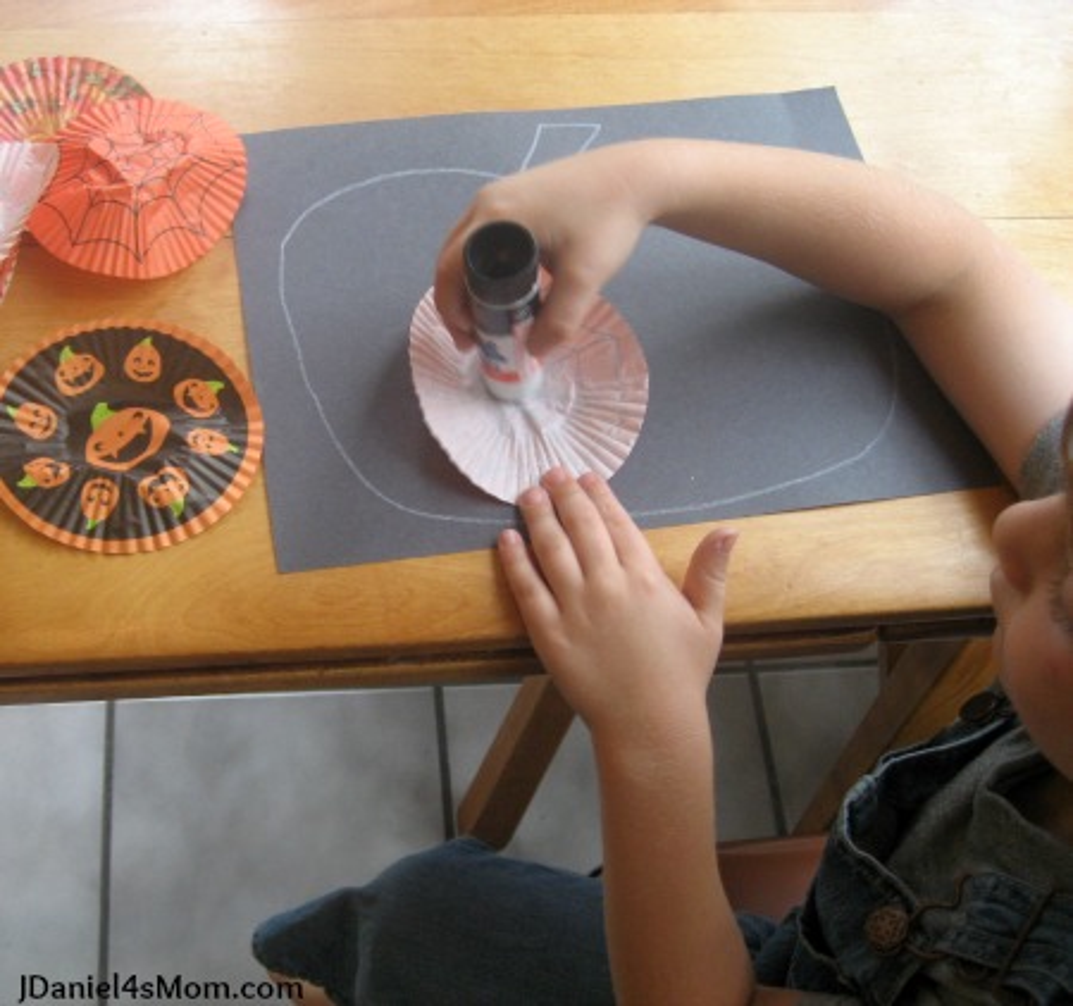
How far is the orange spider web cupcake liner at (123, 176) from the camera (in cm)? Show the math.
Opposite edges: (40, 197), (243, 195)
Actual size ~ 12.6 cm
Apparent size = sqrt((243 - 40)**2 + (197 - 195)**2) = 203 px
Focal length ~ 1200 px
Depth = focal length * actual size / apparent size = 1200 * 12.6 / 203 = 74.5 cm
